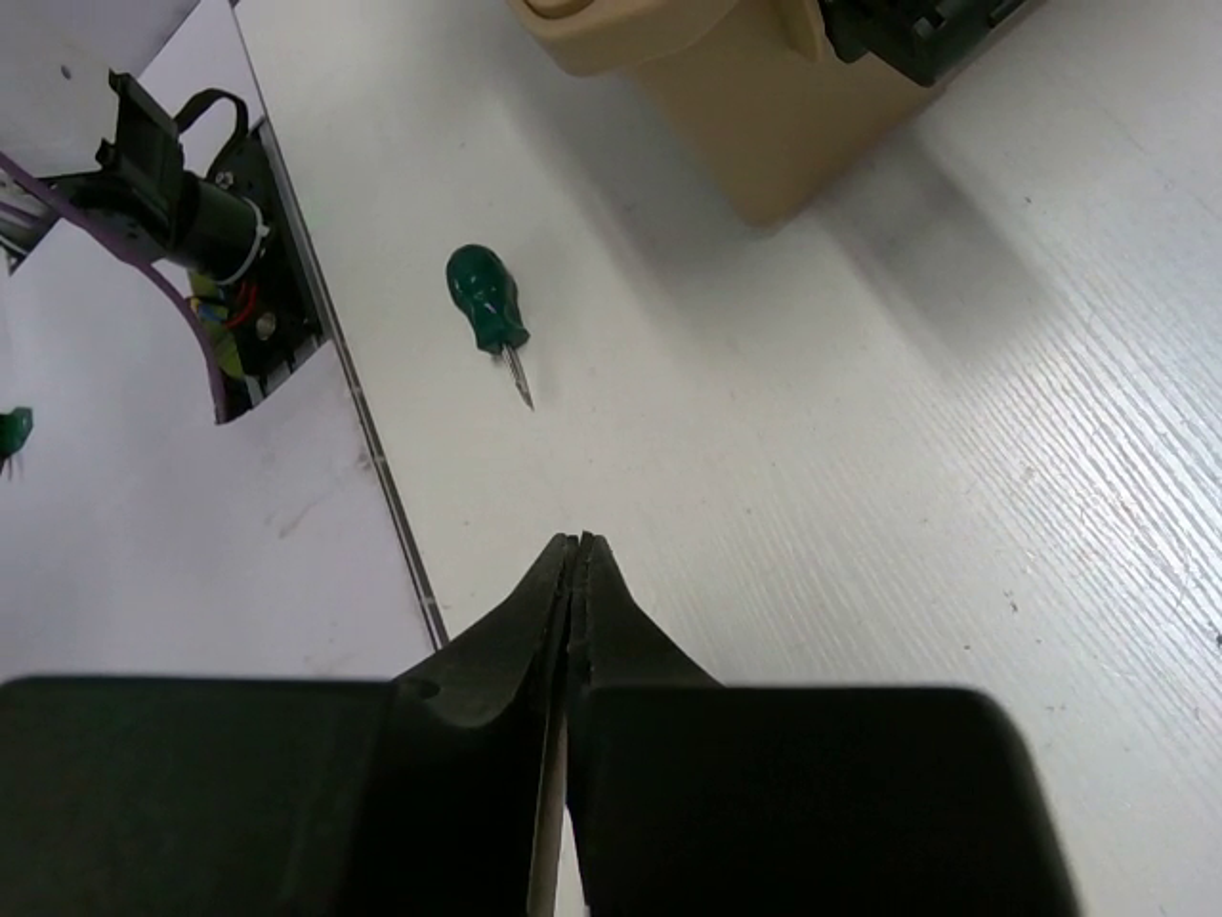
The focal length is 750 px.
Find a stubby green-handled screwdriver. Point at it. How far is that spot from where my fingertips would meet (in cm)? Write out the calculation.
Where the fingertips would meet: at (579, 553), depth ≈ 14.9 cm
Stubby green-handled screwdriver: at (482, 285), depth ≈ 40.6 cm
Forward = object depth - fingertip depth = 40.6 - 14.9 = 25.7 cm
Right of the fingertips ≈ -6.4 cm
Down from the fingertips ≈ -11.7 cm
Distance = √(forward² + right² + down²) = √(25.7² + (-6.4)² + (-11.7)²) = 29.0 cm
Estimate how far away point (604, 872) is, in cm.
2.9
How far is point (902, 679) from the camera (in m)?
0.29
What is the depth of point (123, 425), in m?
0.61
